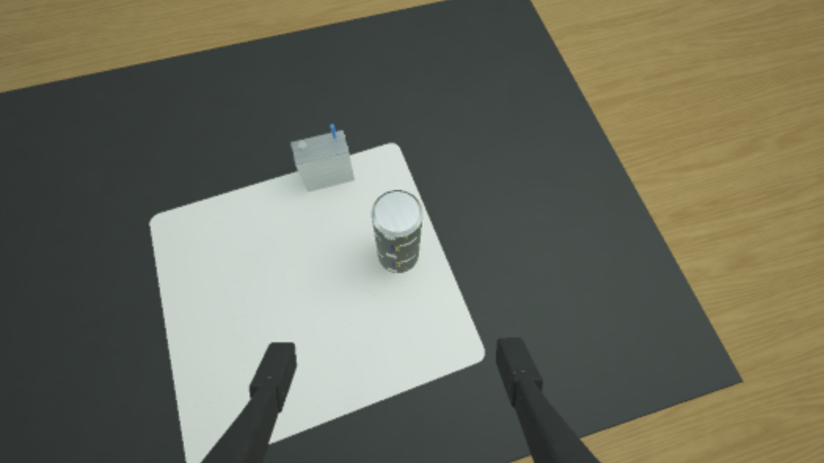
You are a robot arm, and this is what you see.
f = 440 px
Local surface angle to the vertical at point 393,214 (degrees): 90
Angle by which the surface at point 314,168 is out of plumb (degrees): 1
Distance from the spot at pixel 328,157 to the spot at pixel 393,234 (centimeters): 16.2
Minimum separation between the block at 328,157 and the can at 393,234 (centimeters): 9.8
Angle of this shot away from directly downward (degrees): 22
